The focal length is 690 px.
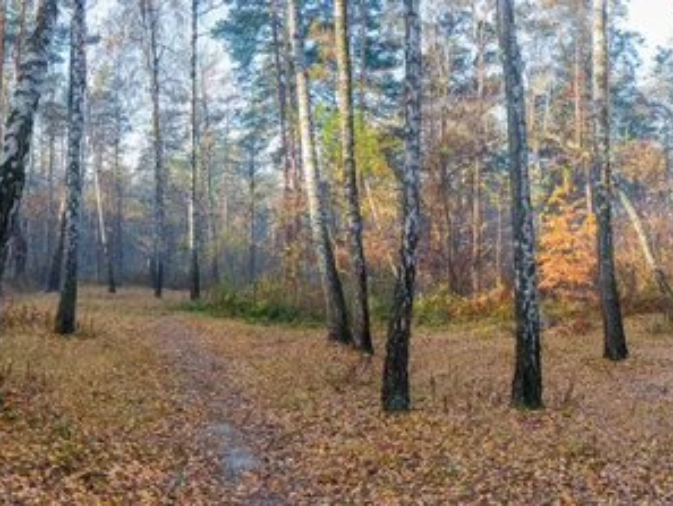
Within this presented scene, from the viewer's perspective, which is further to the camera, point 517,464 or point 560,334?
point 560,334

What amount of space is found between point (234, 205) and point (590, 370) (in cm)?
4807

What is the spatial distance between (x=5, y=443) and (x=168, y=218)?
4388 cm

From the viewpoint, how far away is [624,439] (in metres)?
7.68

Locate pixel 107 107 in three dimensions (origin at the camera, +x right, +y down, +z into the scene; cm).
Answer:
(-1337, -846, 3956)

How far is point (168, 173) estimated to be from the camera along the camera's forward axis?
159ft

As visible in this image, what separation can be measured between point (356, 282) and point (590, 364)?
170 inches

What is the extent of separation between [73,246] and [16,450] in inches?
345

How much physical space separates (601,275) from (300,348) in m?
5.92

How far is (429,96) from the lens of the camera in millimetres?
25222

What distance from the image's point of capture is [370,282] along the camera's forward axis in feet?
74.2

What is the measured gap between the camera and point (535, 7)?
83.3 ft

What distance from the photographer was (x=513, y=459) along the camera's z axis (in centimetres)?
695

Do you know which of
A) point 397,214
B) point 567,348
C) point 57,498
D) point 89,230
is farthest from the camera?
point 89,230

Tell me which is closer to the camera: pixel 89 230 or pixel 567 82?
pixel 567 82

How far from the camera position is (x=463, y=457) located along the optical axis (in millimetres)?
7065

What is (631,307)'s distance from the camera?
18.5 m

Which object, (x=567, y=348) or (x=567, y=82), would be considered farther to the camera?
(x=567, y=82)

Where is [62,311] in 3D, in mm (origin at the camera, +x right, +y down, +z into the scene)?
(-5706, 1224, 14041)

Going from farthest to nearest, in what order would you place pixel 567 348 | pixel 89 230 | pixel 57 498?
pixel 89 230, pixel 567 348, pixel 57 498

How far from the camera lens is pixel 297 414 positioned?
9157 millimetres

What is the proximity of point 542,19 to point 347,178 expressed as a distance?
17.9 metres

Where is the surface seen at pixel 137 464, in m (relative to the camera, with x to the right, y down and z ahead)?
(-1.99, 2.09, 6.76)
